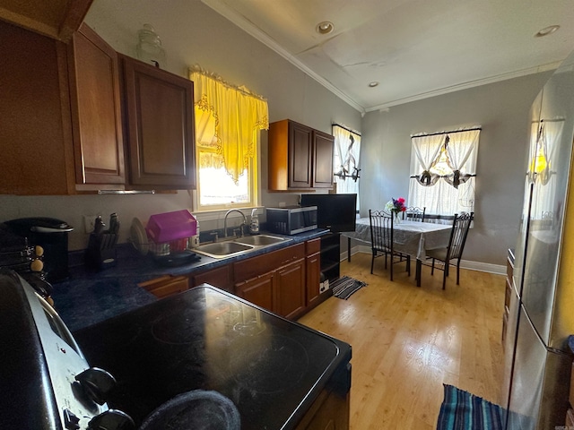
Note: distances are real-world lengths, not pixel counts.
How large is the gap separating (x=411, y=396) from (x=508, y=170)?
3.70 meters

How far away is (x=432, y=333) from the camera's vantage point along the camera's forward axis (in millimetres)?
2283

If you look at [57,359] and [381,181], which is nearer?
[57,359]

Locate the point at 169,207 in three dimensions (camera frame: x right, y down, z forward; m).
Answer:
(-0.98, -0.06, 2.01)

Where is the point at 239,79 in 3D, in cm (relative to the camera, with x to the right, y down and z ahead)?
(-49, -139, 245)

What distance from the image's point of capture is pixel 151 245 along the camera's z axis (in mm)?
1680

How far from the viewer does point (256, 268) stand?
196cm

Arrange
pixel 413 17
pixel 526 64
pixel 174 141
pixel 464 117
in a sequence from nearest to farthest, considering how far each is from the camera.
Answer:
pixel 174 141 < pixel 413 17 < pixel 526 64 < pixel 464 117

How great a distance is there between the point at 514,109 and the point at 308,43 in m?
3.18

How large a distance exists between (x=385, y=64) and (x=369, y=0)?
124 cm

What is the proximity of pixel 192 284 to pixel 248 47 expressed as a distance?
2436 millimetres

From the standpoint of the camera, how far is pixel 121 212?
173cm

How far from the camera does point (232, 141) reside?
2332 millimetres

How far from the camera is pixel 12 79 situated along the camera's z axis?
900mm

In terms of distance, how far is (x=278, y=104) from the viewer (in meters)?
2.96

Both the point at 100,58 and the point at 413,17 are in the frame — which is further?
the point at 413,17

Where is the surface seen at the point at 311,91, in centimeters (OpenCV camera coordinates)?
(36, -180, 351)

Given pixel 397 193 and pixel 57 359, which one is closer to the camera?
pixel 57 359

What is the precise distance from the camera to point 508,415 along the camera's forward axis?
1.19 metres

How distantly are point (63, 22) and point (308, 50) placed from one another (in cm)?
265

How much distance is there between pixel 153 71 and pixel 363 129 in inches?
169

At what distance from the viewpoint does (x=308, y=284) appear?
8.53 feet

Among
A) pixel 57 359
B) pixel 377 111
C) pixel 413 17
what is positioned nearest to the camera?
pixel 57 359
